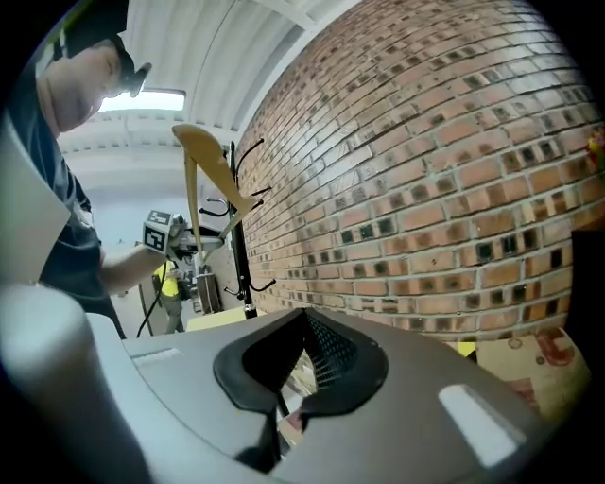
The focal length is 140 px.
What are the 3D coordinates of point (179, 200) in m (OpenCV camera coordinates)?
(-3.448, -1.019, 3.095)

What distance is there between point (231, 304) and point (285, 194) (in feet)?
8.487

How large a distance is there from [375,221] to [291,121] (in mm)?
713

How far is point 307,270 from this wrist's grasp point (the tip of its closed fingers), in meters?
0.558

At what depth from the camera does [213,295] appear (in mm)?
3050

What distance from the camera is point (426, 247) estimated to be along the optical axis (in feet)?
1.002

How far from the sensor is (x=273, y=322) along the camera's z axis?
80 millimetres

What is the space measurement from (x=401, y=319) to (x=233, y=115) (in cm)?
234.7

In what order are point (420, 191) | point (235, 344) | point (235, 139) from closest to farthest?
point (235, 344) → point (420, 191) → point (235, 139)

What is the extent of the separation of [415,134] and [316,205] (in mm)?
427

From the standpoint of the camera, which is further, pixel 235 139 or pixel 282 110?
pixel 235 139

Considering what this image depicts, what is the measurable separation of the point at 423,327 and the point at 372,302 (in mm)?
174

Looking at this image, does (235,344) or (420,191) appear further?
(420,191)

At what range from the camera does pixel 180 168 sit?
1.471m

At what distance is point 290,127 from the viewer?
67.1cm

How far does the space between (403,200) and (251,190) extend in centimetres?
105.9

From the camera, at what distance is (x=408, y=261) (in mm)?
342

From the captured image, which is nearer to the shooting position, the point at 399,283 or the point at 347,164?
the point at 399,283

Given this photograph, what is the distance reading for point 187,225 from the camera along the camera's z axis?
1.026 ft

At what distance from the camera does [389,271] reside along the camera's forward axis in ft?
1.260

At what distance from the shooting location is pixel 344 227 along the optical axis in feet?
1.622

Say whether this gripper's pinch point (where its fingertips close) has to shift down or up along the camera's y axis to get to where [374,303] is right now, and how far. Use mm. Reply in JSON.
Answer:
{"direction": "down", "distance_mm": 165}

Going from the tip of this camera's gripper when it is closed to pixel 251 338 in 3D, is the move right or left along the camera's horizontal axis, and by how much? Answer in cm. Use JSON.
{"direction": "left", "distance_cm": 1.8}

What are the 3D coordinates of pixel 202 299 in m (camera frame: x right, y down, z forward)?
(-2.449, 1.467, 2.836)

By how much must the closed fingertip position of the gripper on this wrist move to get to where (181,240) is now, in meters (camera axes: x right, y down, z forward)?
(-0.279, -0.047, 0.164)

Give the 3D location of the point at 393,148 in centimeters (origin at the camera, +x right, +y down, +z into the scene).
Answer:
(25.9, -26.1, 33.8)

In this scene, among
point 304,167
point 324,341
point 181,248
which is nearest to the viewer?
point 324,341
